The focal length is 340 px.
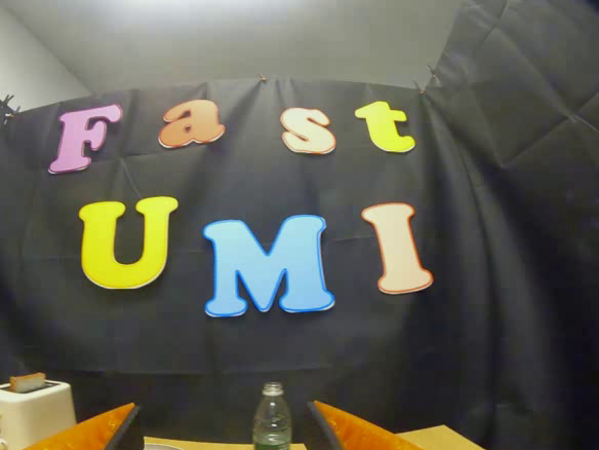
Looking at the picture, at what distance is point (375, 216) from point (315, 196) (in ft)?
0.62

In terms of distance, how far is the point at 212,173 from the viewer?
1.00m

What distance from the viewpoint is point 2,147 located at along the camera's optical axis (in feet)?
2.96

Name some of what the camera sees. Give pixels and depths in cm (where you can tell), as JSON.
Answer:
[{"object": "white toaster", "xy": [27, 414], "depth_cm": 33.9}, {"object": "clear plastic bottle", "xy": [271, 436]}]

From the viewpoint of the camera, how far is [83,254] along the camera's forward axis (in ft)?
2.70

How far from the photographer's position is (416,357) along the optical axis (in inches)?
32.19

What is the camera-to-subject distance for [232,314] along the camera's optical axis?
811 millimetres

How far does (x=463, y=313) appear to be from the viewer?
0.85 meters

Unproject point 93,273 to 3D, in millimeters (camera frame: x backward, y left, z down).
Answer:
(-806, 571, 142)

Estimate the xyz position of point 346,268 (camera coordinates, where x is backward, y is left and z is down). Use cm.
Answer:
(-90.8, -12.9, 13.2)

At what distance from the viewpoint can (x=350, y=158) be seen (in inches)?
42.62

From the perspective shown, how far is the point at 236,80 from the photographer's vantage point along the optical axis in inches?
48.04

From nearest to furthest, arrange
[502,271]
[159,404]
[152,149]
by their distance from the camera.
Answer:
1. [159,404]
2. [502,271]
3. [152,149]

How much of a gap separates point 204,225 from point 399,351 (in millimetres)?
670

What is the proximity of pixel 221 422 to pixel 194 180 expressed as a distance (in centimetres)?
79.3

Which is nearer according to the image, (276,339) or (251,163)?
(276,339)

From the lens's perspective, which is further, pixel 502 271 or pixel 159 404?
pixel 502 271

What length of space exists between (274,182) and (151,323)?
0.58 metres
